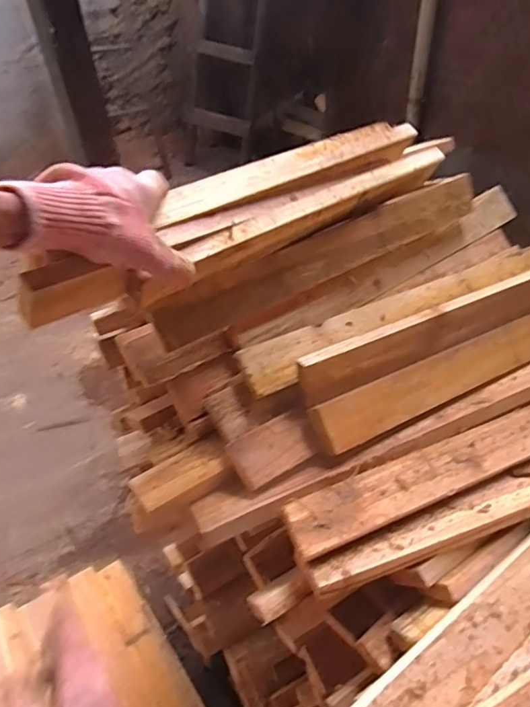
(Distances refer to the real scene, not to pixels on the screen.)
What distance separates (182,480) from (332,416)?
0.16 m

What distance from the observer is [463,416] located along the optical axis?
556mm

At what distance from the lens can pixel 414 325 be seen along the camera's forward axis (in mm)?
556

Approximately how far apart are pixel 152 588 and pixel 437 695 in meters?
1.11

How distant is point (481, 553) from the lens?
0.49m

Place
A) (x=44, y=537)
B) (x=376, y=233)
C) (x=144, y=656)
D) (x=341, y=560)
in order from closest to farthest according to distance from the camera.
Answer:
(x=341, y=560), (x=376, y=233), (x=144, y=656), (x=44, y=537)

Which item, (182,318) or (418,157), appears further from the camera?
(418,157)

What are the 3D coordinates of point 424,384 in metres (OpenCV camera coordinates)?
(0.177, 0.035, 0.558)

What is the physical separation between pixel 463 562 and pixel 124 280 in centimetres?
41.5

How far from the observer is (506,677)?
39.9 centimetres

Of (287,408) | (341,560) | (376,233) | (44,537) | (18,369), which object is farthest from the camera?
(18,369)

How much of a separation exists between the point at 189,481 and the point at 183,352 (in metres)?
0.14

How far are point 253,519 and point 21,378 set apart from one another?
1721 mm

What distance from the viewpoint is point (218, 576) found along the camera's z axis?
2.281 ft

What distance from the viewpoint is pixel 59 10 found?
47.0cm

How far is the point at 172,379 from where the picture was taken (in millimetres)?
536

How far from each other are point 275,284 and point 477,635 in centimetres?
38.6

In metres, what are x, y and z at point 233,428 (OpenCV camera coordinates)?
(-0.032, 0.077, 0.507)

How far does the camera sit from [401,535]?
0.48 meters

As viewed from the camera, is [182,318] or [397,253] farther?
[397,253]

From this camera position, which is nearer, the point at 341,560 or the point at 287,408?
the point at 341,560

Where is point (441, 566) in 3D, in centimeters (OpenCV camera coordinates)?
(16.9, 20.4, 47.3)

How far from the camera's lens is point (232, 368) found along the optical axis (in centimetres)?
56.2
